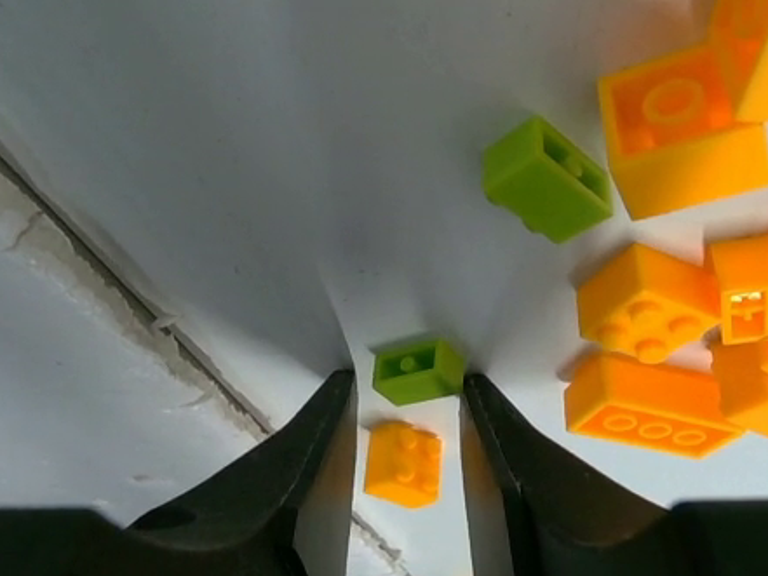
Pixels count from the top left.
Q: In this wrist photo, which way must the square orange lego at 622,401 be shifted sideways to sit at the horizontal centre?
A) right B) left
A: B
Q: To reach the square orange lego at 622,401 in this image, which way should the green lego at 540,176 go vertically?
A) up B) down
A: B
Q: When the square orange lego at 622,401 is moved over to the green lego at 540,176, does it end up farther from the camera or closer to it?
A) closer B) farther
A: A
